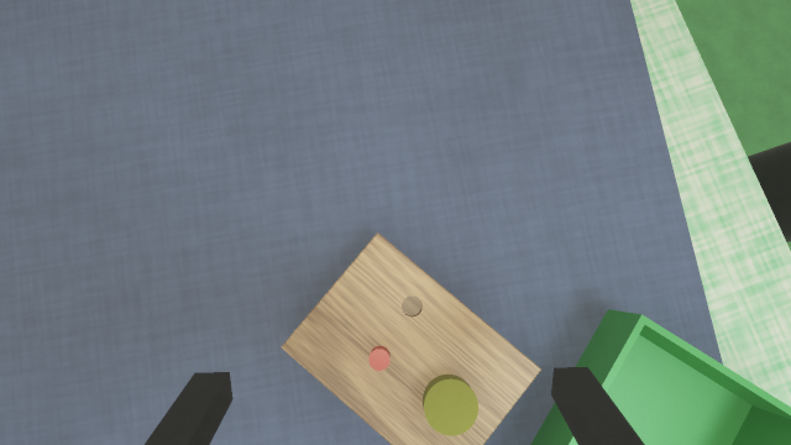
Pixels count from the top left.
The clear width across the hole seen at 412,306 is 0.8 cm.
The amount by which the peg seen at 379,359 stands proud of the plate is 0.8 cm.
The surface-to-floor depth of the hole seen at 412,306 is 0.6 cm.
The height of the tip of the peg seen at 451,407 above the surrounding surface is 0.9 cm.
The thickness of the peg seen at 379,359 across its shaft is 0.8 cm.
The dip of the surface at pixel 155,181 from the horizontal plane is 0 deg.
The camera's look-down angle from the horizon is 83 deg.
